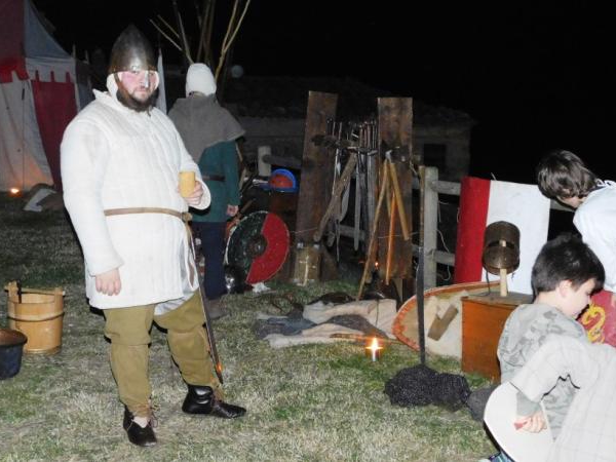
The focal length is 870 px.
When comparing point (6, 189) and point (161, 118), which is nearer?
point (161, 118)

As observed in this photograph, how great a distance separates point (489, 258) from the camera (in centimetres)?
540

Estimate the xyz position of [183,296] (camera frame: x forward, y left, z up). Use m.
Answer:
(4.38, 0.63, -0.33)

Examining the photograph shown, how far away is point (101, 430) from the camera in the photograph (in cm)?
462

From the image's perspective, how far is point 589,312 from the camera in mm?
5166

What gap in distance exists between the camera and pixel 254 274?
7.70 m

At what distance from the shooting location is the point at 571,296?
11.7 feet

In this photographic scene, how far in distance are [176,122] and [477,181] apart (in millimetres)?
2220

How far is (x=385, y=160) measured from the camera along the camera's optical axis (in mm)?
6531

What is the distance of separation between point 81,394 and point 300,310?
7.24 ft

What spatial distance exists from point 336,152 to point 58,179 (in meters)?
8.10

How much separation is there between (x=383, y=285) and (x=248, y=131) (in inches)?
625

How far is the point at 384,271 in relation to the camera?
6.88m

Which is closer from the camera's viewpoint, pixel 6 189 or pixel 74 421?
pixel 74 421

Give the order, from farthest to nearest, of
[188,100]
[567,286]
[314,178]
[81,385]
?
[314,178] > [188,100] > [81,385] > [567,286]

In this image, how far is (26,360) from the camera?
573 centimetres

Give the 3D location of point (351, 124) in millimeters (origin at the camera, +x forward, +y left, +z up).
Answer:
(7181, -358, 873)

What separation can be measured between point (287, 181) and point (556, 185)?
4.27 m

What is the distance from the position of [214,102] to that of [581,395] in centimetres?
415

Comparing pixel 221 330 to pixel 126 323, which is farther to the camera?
pixel 221 330

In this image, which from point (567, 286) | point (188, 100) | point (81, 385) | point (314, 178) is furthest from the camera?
point (314, 178)

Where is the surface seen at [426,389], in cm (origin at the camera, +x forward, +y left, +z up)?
(503, -68, -91)

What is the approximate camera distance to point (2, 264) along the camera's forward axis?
8775 millimetres
